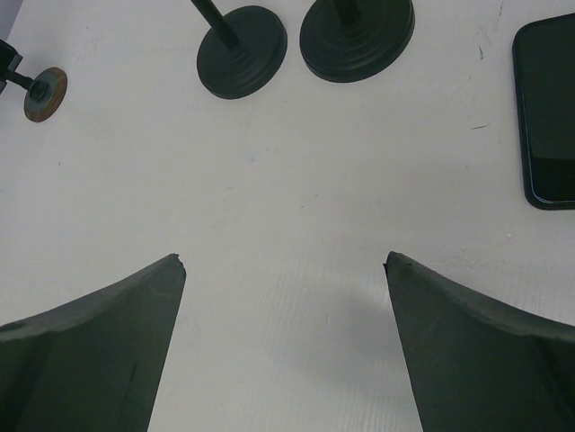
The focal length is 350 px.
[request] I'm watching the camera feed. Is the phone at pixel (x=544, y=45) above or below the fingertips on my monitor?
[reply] Above.
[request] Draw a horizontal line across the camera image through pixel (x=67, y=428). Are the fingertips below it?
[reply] No.
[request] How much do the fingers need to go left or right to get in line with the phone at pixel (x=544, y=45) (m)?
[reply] Right: 0.196 m.
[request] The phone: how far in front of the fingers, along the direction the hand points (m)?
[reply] About 0.191 m.
